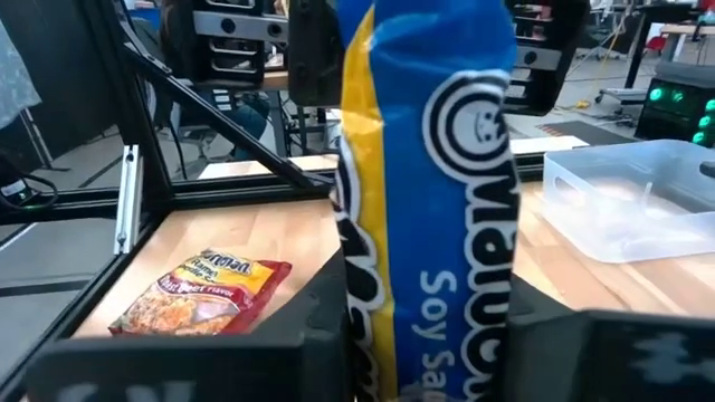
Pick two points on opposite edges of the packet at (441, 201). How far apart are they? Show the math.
Actual size ≈ 3.1 cm
Endpoints: (336, 201), (518, 201)
Size in the image = 518 − 336 = 182 px
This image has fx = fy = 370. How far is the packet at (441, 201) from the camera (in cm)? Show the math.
Depth = focal length × actual size ÷ size in the image = 370 × 3.1 ÷ 182 = 6.3 cm
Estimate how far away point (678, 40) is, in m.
3.05
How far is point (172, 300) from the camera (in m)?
0.31
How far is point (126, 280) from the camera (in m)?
0.41
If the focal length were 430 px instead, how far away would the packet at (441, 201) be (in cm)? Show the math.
Depth = focal length × actual size ÷ size in the image = 430 × 3.1 ÷ 182 = 7.3 cm
